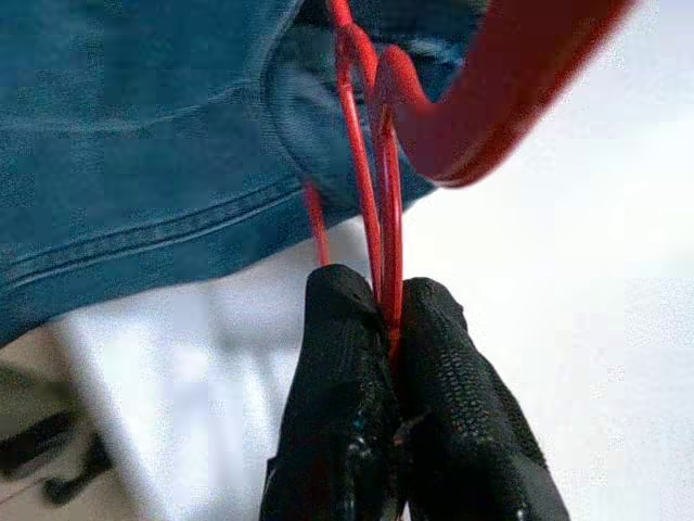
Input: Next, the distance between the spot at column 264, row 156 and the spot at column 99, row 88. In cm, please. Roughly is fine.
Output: 8 cm.
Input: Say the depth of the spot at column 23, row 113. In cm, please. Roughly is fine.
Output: 18 cm.
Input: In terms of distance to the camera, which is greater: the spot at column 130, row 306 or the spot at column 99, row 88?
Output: The spot at column 99, row 88.
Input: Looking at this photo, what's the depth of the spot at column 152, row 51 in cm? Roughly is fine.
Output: 19 cm.
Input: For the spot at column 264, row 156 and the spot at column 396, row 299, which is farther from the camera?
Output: The spot at column 264, row 156.
